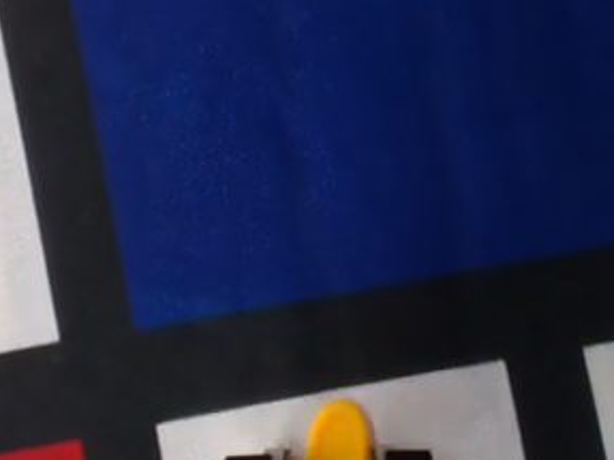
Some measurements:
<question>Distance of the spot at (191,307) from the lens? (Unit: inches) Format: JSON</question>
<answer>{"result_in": 10.7}</answer>
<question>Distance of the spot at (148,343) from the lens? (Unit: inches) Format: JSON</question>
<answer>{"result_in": 10.7}</answer>
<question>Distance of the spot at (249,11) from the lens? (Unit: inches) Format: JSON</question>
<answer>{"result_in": 10.6}</answer>
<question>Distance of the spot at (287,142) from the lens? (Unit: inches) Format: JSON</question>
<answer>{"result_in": 10.6}</answer>
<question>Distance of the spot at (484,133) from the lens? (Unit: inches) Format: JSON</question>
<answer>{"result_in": 10.4}</answer>
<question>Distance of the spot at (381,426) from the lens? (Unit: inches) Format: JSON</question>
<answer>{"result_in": 10.5}</answer>
